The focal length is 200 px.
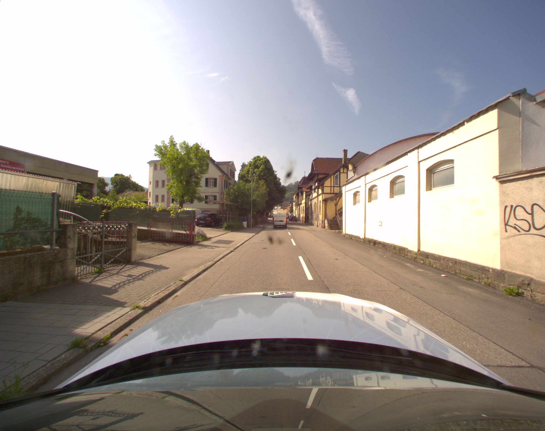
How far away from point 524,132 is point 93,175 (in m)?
32.1

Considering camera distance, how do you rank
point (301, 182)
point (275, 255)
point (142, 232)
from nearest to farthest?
point (275, 255) → point (142, 232) → point (301, 182)

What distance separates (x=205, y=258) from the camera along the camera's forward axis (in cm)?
715

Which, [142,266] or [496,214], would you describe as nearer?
[496,214]

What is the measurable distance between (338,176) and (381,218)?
18163 millimetres

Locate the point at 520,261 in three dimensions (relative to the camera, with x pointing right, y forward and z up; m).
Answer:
(4.86, 4.05, -0.92)

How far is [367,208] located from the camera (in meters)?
11.7

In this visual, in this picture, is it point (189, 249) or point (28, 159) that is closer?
point (189, 249)

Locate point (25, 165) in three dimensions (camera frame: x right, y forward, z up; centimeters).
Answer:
(-2085, 1696, 400)

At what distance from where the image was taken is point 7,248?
342 cm

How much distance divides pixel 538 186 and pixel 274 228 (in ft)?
72.6

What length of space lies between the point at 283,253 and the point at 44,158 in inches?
951

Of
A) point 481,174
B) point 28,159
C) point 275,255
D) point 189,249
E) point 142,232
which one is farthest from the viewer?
point 28,159

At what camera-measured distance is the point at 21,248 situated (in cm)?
360

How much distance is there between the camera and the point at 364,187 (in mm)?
11898

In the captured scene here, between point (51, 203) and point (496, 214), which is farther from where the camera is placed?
point (496, 214)

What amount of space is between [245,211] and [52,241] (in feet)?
72.2

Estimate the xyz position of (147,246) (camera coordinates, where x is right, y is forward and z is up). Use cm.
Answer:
(-541, 858, -135)

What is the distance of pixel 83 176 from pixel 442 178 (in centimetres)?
3035

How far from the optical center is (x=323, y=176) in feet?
103

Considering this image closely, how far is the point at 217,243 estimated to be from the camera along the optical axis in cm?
1053

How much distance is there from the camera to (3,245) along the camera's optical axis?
11.2 feet

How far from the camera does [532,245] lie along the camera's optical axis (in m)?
3.86
